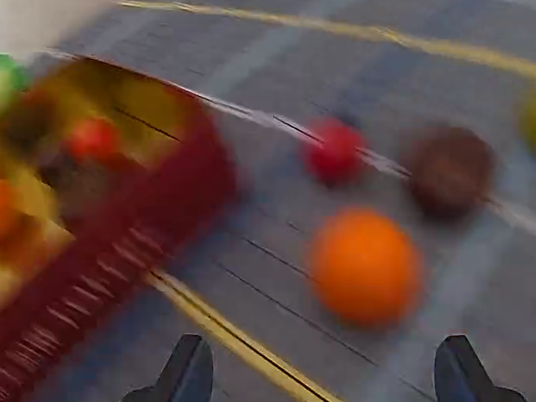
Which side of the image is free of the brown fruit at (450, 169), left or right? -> left
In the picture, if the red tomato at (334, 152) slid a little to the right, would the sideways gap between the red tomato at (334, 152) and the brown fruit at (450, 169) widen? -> no
